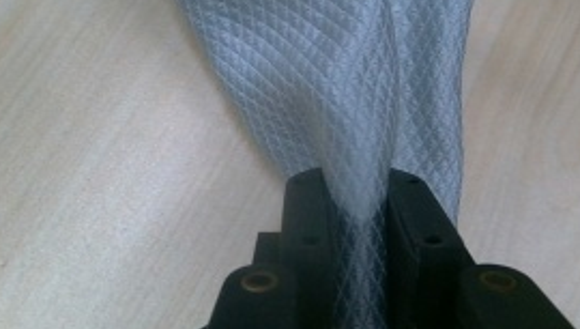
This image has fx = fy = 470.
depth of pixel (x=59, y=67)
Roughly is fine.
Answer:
0.12 metres
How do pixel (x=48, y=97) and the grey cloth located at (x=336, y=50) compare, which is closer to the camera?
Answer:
The grey cloth located at (x=336, y=50)
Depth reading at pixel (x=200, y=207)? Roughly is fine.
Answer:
0.12 metres
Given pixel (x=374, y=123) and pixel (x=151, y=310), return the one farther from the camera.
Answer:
Pixel (x=151, y=310)
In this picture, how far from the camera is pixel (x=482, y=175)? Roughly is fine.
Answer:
0.13 metres
